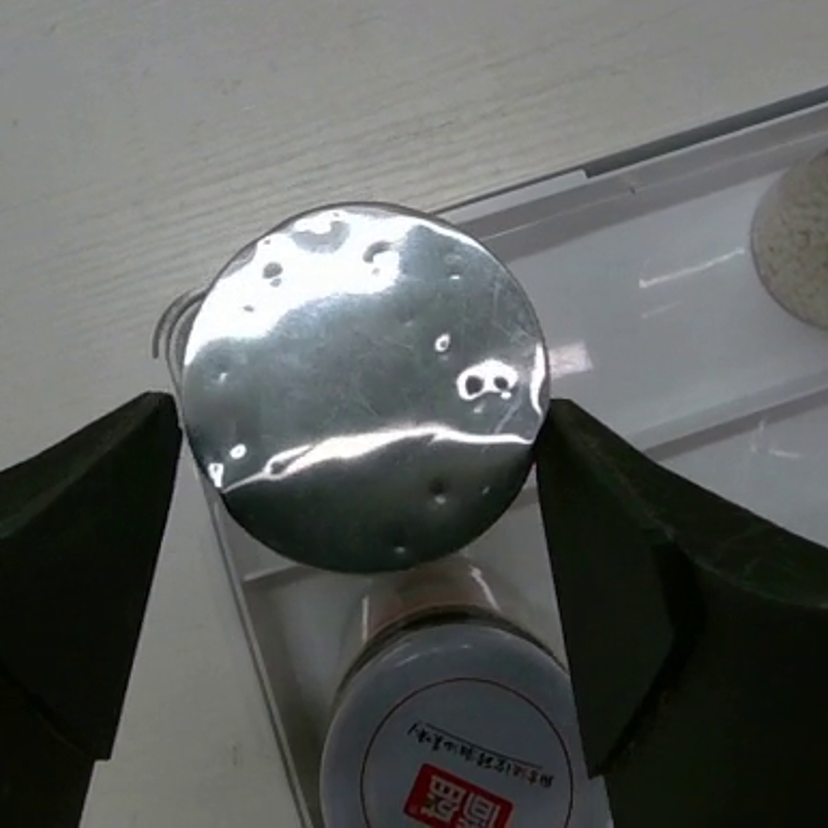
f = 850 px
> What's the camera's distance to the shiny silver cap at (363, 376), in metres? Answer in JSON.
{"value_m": 0.129}
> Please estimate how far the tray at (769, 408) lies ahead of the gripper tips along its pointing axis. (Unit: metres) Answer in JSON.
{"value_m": 0.073}
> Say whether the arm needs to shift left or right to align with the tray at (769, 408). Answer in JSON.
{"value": "right"}
